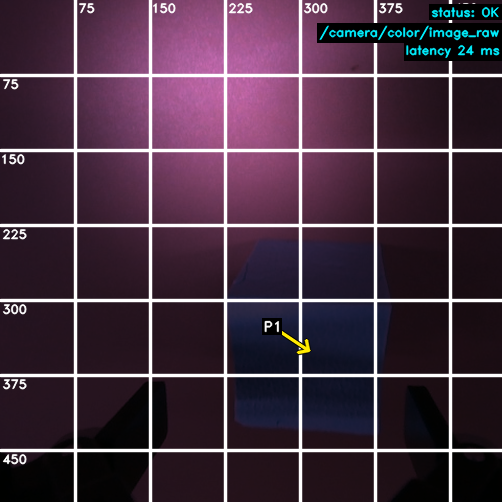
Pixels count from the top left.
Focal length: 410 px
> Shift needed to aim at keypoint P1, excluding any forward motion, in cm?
0.9 right and 3.1 up
